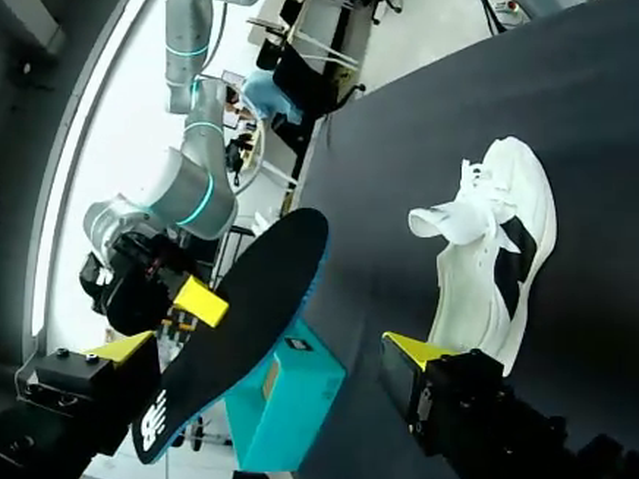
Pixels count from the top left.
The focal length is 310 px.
1. the depth at the point at column 79, row 176? (in meters)
2.50 meters
2. the depth at the point at column 47, row 131? (in meters)
1.99 meters
3. the depth at the point at column 414, row 220? (in meters)
0.30 meters
4. the depth at the point at column 302, row 119? (in meters)
2.44 meters
5. the depth at the point at column 100, row 35? (in meters)
2.01 meters
6. the depth at the point at column 374, row 109? (in meters)
0.76 meters
7. How far does the camera sit from the point at column 255, row 230? (in meters)
3.13 meters
